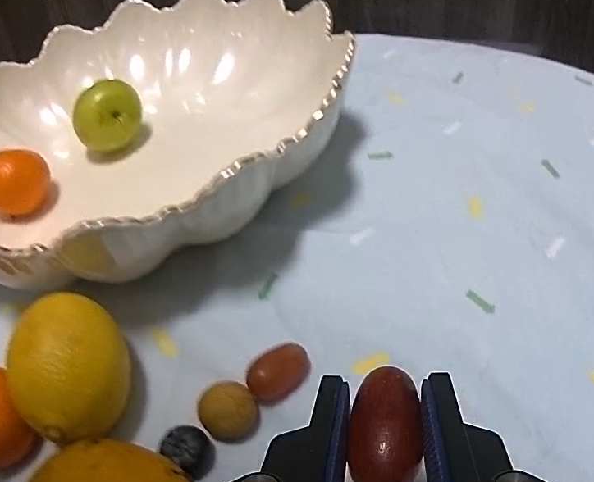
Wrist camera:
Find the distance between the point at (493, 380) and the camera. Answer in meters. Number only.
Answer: 0.184
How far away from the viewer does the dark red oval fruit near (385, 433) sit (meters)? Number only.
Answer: 0.100
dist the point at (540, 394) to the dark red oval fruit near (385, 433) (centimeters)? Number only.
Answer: 10.8
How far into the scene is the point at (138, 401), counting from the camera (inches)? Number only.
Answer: 8.0
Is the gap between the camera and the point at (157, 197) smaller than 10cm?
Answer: Nope
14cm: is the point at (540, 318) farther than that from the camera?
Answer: Yep
